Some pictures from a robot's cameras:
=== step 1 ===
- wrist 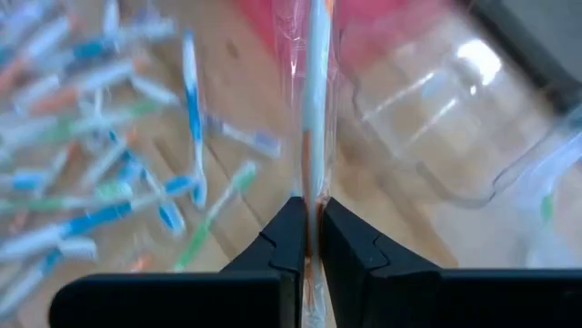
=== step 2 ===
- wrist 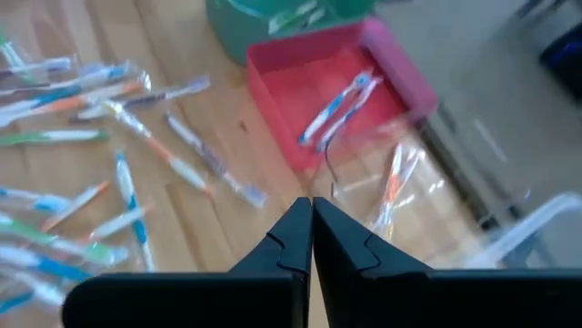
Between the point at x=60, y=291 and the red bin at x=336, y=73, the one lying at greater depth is the red bin at x=336, y=73.
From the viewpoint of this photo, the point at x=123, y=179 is 35.5 centimeters away.
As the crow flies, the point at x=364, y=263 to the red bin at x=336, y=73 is 49.1 centimeters.
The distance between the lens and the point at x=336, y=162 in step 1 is 31.6 centimeters.
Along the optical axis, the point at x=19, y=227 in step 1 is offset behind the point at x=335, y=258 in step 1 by 18.8 centimeters.
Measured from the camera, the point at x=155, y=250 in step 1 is 28.1 centimeters away.
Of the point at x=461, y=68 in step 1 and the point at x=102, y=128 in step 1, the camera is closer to the point at x=102, y=128 in step 1.
